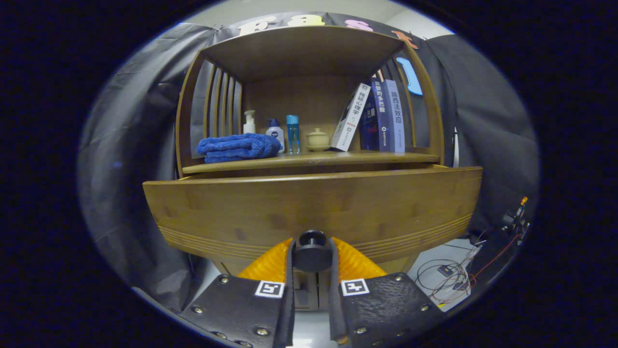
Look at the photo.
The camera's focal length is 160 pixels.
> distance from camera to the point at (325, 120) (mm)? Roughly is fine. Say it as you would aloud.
five hundred sixty-seven millimetres
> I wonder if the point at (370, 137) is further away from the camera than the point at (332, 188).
yes
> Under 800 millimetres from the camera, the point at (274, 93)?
yes
